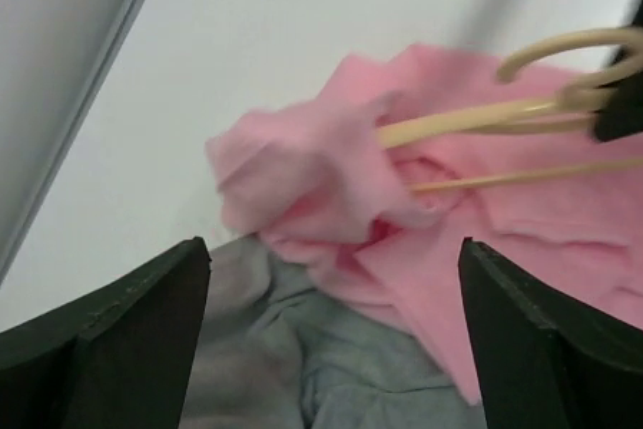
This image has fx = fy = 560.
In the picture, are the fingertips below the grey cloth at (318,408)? No.
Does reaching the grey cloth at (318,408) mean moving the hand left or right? Confirmed: left.
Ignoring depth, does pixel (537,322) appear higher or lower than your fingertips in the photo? Pixel (537,322) is lower in the photo.
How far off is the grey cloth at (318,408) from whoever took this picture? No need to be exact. Roughly 46 cm from the viewpoint.
